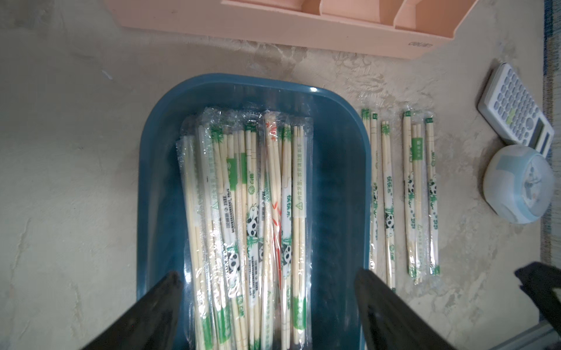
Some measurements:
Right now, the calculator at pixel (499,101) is 39 cm from the gripper tips.
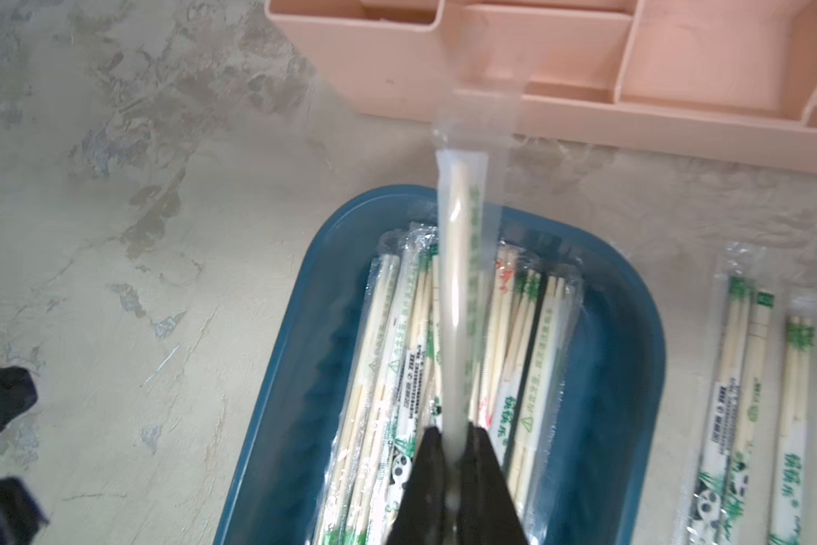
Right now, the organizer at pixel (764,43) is 24 cm from the gripper tips.
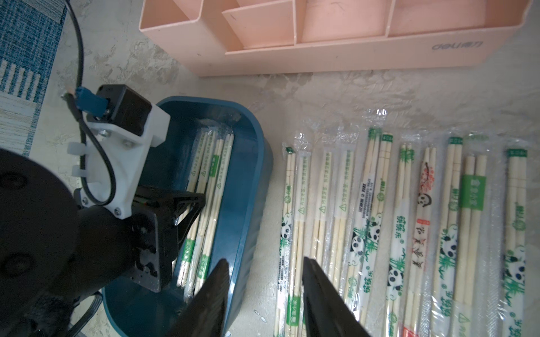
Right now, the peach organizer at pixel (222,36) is 22 cm from the gripper tips.
